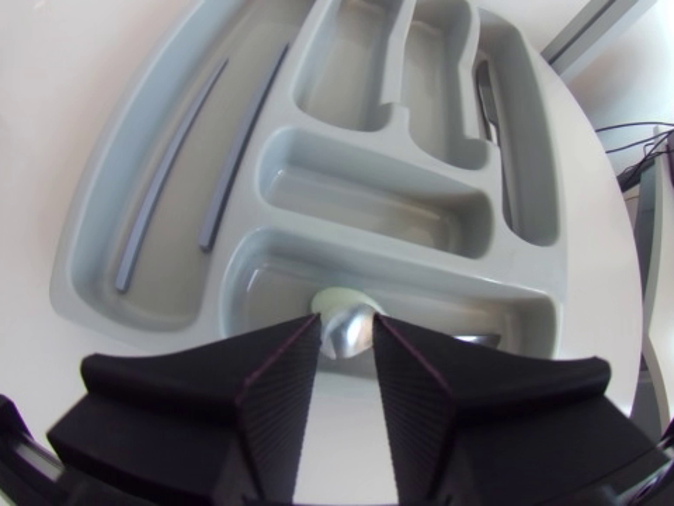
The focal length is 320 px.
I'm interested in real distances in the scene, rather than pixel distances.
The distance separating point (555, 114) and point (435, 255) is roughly 31.4 cm.
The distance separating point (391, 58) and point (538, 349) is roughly 22.9 cm.
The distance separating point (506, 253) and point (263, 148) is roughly 13.8 cm.
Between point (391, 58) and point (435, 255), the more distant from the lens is point (391, 58).
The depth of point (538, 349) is 16.5 cm.
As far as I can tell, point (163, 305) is 14.9 cm from the camera.
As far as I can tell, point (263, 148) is 13.9 cm from the camera.
